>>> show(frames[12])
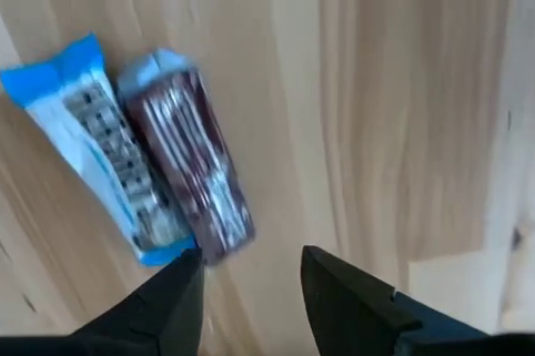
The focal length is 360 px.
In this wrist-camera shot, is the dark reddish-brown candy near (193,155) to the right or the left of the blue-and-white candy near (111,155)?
Right.
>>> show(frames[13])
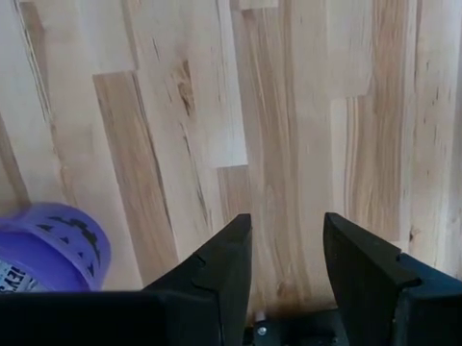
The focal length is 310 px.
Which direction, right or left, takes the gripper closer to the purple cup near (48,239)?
Left.
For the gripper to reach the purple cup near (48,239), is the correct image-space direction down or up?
Down.
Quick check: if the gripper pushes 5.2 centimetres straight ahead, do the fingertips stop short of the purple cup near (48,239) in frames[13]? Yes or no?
Yes.
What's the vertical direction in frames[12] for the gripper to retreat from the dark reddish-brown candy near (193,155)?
Down.
